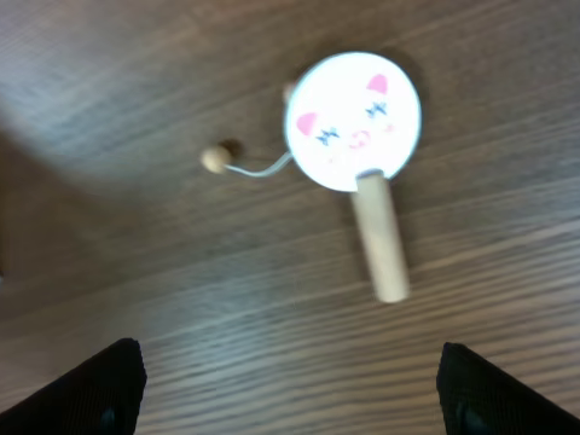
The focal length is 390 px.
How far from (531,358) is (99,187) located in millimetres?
221

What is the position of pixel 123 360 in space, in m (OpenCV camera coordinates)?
(-0.036, 0.031, 0.084)

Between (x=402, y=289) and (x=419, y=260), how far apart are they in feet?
0.06

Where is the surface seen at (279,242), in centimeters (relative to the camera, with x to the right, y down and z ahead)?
(-0.5, 1.1, 18.2)

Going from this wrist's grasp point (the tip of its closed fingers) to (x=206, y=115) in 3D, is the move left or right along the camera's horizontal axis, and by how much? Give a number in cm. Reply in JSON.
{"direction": "left", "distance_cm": 3.5}

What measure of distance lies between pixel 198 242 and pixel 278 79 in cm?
8.4

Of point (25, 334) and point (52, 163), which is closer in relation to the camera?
point (52, 163)

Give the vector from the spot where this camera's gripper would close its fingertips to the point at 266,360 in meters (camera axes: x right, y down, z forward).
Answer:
(-0.012, 0.042, 0.114)

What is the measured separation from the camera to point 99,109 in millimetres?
171

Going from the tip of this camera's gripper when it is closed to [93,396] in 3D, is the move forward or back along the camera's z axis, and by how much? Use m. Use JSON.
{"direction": "back", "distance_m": 0.023}

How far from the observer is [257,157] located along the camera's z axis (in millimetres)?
169

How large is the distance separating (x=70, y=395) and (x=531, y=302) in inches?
7.20

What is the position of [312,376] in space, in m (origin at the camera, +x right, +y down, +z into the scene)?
(0.012, 0.085, 0.209)

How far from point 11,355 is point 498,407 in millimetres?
271

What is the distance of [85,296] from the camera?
0.692 ft

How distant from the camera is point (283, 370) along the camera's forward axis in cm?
21.0

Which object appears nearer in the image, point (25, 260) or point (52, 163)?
point (52, 163)

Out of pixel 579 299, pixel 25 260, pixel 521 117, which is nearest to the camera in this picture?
pixel 521 117

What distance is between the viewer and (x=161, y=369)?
0.730 feet

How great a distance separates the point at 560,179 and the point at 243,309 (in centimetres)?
15.2

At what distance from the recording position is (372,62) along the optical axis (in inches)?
5.41

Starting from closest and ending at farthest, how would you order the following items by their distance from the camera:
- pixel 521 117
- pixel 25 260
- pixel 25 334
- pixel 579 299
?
pixel 521 117 → pixel 579 299 → pixel 25 260 → pixel 25 334

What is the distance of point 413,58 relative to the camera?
147mm

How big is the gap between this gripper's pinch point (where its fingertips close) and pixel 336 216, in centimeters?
8.9

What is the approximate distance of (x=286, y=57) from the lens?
153 mm

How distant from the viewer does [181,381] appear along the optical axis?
0.22 meters

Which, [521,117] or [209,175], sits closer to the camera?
[521,117]
